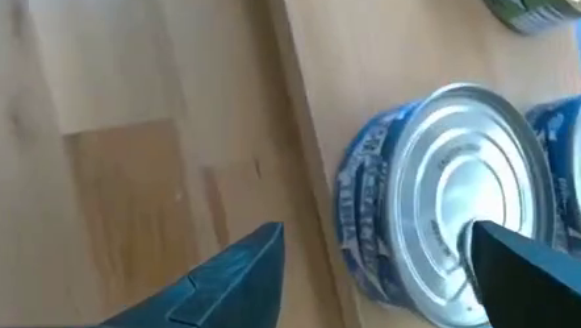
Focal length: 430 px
Which is nearer to us in this shot, the spot at pixel <563, 290> or the spot at pixel <383, 303>? Answer in JSON.
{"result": "spot at pixel <563, 290>"}
Say the depth of the spot at pixel <12, 274>. Use metres. Answer in JSON.
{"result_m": 0.148}
What depth would a depth sensor at the camera report for the spot at pixel <433, 294>, in metres? Answer in JSON.
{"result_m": 0.129}
Tell me whether the spot at pixel <526, 91> is closer to the camera than the spot at pixel <543, 253>. Answer in JSON.
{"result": false}
what is distance of the spot at pixel <80, 187> to the camera
Use metres. Answer in JSON.
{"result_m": 0.159}
